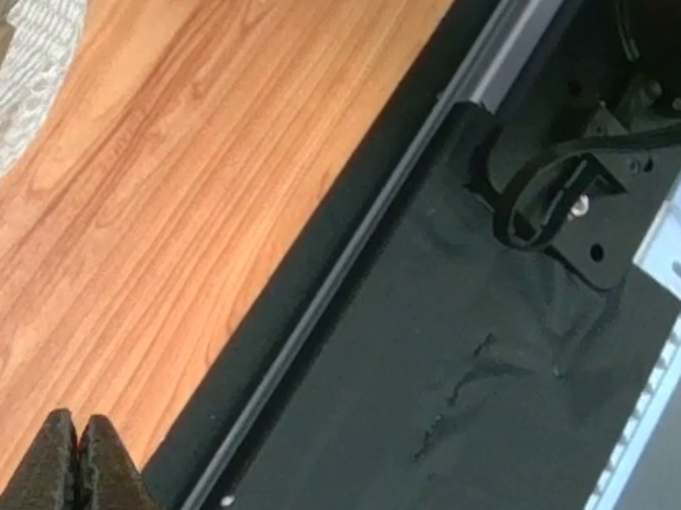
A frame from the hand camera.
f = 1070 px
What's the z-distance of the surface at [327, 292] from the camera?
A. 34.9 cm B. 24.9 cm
A. 34.9 cm
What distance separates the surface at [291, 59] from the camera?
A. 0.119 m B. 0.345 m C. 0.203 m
B. 0.345 m
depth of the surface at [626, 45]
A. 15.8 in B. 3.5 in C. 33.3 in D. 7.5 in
A. 15.8 in
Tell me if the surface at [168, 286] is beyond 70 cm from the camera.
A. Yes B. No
B. No
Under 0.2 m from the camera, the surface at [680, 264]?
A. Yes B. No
B. No
